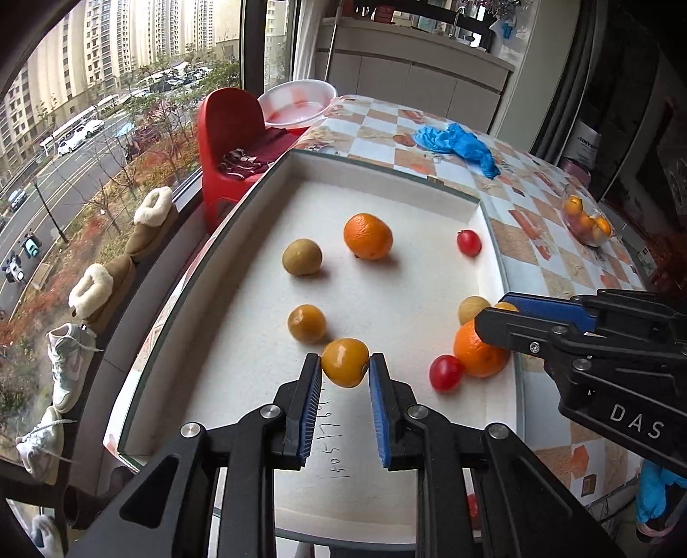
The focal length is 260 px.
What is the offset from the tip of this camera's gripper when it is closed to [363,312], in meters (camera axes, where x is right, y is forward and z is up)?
(0.012, 0.048, 0.022)

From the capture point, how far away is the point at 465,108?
119.5 cm

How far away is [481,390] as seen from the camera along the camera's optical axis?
0.16m

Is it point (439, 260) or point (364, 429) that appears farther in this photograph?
point (439, 260)

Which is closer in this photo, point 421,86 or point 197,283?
point 197,283

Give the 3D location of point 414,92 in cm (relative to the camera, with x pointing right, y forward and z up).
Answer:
(40.2, 120.5, 119.0)

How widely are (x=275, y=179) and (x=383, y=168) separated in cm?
10.5

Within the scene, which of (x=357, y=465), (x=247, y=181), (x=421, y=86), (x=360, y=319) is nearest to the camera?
(x=357, y=465)

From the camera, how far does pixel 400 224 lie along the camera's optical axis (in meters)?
0.24

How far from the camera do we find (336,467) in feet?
0.39

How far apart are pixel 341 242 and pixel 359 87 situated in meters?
1.57

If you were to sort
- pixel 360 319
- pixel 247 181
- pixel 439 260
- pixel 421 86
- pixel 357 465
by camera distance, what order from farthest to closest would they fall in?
pixel 421 86 > pixel 247 181 > pixel 439 260 > pixel 360 319 > pixel 357 465

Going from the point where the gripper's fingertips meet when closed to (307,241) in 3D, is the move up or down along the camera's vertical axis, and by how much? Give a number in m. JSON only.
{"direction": "up", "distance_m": 0.069}

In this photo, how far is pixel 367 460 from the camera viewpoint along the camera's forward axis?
12.4 centimetres

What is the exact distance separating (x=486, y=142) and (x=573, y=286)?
0.43m

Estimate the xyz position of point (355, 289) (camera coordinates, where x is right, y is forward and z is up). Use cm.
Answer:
(0.7, 18.8, 0.3)

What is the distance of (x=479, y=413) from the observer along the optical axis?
147 mm

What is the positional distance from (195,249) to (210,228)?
10.2cm

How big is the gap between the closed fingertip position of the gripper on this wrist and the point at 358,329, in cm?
4.2

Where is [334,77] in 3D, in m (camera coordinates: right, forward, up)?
(-0.070, 1.193, 1.283)

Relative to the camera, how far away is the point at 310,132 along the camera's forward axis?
0.34 metres

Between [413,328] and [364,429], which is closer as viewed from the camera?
[364,429]

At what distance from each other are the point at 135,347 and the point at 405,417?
876 mm

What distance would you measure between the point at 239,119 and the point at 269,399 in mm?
935

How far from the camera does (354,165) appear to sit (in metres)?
0.24

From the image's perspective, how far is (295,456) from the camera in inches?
2.52

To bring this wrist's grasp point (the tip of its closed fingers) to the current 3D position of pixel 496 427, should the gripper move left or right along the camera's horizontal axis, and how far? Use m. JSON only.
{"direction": "right", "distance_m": 0.046}
